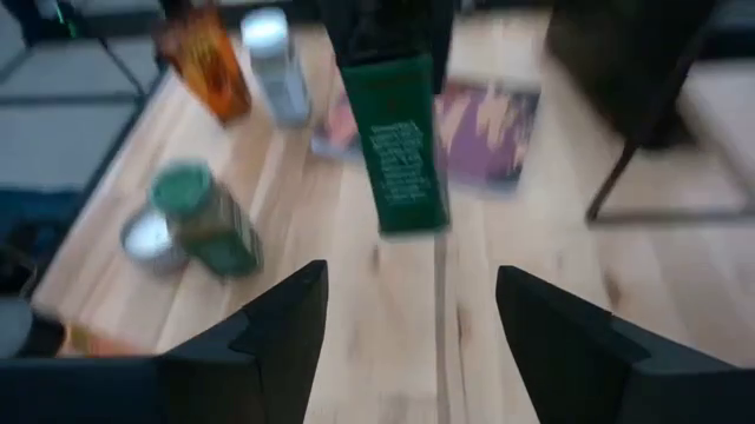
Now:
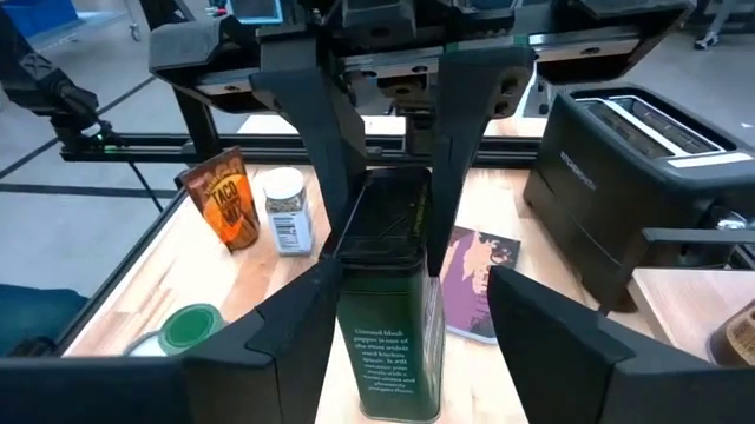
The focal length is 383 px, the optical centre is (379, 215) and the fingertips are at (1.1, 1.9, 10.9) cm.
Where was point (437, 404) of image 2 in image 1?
[446, 213]
